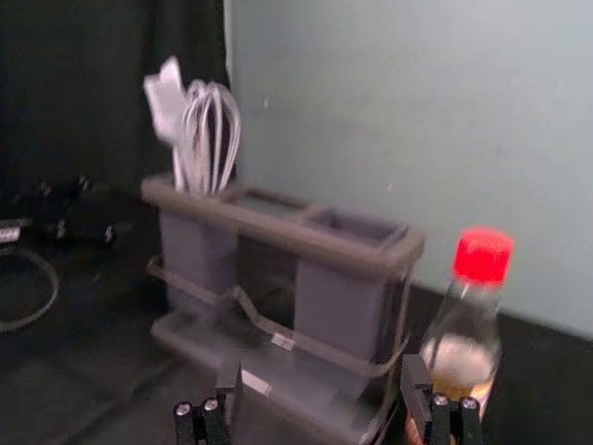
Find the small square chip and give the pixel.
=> no small square chip in this image
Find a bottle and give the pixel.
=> (463, 354)
